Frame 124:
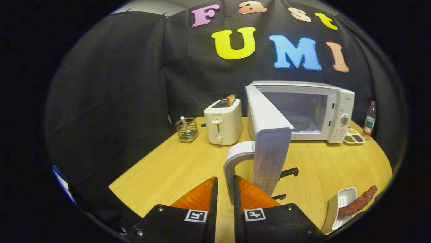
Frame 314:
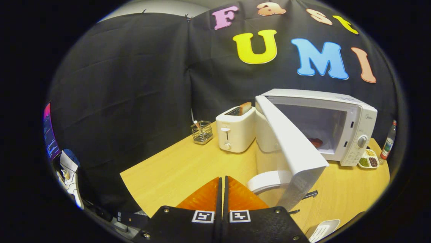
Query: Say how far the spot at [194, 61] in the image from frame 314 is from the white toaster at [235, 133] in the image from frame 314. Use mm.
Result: 825 millimetres.
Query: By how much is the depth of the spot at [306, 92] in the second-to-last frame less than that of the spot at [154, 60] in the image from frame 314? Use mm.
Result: 429 millimetres.
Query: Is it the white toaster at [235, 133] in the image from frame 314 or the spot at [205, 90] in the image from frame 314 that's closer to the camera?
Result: The white toaster at [235, 133] in the image from frame 314.
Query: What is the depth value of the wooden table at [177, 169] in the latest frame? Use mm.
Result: 451 millimetres.
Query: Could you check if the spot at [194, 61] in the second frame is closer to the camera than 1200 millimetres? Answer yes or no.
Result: Yes.
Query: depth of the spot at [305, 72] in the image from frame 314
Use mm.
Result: 541 millimetres.
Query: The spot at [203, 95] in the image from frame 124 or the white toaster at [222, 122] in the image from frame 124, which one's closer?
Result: The white toaster at [222, 122] in the image from frame 124.
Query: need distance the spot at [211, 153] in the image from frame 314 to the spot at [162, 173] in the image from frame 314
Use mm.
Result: 237 millimetres.
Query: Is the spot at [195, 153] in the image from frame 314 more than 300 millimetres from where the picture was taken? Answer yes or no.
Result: Yes.
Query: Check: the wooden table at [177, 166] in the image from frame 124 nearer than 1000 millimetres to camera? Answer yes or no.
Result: Yes.
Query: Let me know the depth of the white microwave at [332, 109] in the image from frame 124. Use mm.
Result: 280 millimetres.
